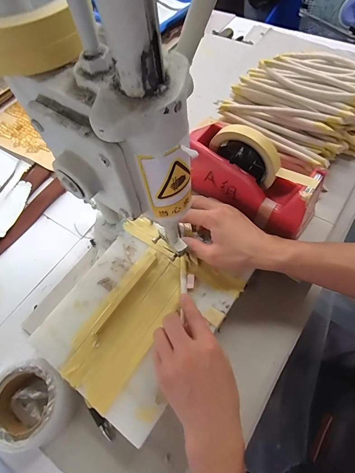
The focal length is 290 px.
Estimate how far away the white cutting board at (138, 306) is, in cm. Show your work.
Endpoints: (241, 278), (132, 443)
Actual span ≈ 26.8 cm
Span in the image = √((241 - 132)² + (443 - 278)²) = 198 px
Distance from the camera = focal length × actual span / span in the image = 290 × 26.8 / 198 = 39.3 cm
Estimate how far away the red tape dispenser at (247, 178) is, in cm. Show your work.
Endpoints: (190, 138), (314, 209)
Actual span ≈ 20.3 cm
Span in the image = √((314 - 190)² + (209 - 138)²) = 143 px
Distance from the camera = focal length × actual span / span in the image = 290 × 20.3 / 143 = 41.2 cm
